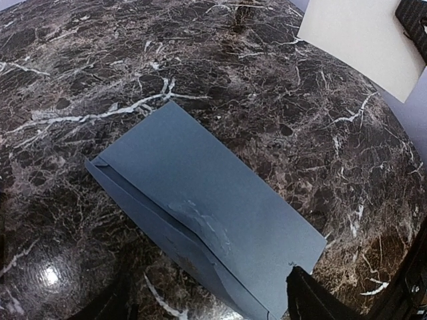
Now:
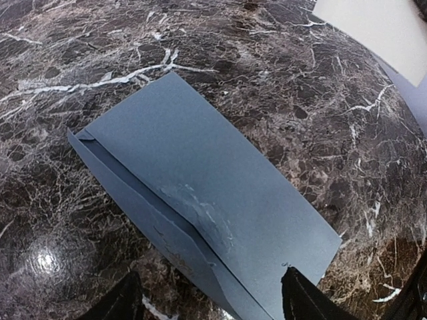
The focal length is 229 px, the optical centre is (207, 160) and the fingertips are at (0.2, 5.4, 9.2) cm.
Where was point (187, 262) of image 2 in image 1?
[194, 263]
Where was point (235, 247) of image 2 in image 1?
[232, 250]
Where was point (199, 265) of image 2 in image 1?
[203, 265]
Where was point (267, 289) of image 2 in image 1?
[262, 285]
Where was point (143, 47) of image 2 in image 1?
[144, 77]
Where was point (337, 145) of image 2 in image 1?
[321, 156]
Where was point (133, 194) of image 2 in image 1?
[145, 211]
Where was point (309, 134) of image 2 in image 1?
[295, 149]
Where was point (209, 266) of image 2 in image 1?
[211, 265]
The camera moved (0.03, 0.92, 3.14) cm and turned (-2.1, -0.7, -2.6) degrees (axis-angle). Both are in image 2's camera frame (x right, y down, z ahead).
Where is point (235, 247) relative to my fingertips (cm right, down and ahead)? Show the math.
Match in image 1: (232, 250)
Lens distortion: small
With the camera's turn undone = (232, 250) rotated by (2.1, 0.7, 2.6) degrees = (231, 242)
Disparity in y = 242 - 247 = -5 px, too small to triangulate
Estimated depth ≈ 15.3 cm
Right of the camera ≈ 1.9 cm
Down from the camera ≈ 6.1 cm
Offset = (right, down, depth) - fingertips = (1.9, 6.1, 15.3) - (0.2, 5.4, 9.2) = (1.7, 0.7, 6.1) cm
Between the fingers? no
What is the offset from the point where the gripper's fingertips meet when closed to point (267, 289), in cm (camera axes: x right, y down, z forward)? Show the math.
Match in image 1: (262, 285)
Lens distortion: too large to triangulate
Estimated depth ≈ 14.6 cm
Right of the camera ≈ 4.4 cm
Down from the camera ≈ 9.4 cm
Offset = (right, down, depth) - fingertips = (4.4, 9.4, 14.6) - (0.2, 5.4, 9.2) = (4.2, 4.0, 5.4) cm
Between the fingers? no
